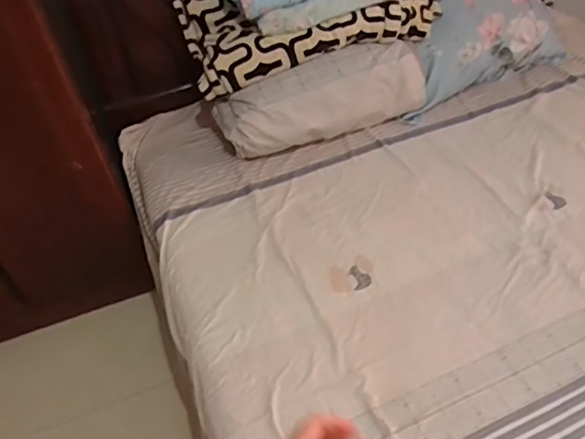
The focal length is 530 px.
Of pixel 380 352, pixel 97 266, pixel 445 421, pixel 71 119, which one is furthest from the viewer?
pixel 97 266

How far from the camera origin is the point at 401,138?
5.234 ft

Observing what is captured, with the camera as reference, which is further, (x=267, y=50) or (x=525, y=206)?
(x=267, y=50)

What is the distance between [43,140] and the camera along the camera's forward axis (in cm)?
133.6

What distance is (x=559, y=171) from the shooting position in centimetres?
142.1

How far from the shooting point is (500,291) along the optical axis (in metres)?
1.192

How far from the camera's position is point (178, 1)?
1580 mm

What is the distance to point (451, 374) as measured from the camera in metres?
1.071

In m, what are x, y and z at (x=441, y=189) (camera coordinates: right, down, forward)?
(0.405, -0.083, 1.434)

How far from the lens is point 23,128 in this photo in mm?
1313

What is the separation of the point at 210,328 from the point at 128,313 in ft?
2.020

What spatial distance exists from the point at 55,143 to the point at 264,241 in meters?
0.565

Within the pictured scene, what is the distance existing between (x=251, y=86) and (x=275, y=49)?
4.79 inches

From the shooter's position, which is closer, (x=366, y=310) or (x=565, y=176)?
(x=366, y=310)

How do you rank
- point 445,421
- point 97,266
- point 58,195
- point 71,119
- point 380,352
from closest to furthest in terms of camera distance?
1. point 445,421
2. point 380,352
3. point 71,119
4. point 58,195
5. point 97,266

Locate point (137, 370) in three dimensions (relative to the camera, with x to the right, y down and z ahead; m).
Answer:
(-0.493, 0.479, 1.725)

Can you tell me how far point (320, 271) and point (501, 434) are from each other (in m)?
0.528

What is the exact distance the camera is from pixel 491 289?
3.925ft

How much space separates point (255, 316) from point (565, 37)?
1517 mm

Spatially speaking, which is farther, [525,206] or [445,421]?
[525,206]

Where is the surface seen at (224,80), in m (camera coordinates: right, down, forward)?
(-0.192, -0.394, 1.522)

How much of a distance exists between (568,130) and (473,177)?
0.356 meters

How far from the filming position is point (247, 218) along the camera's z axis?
1447mm
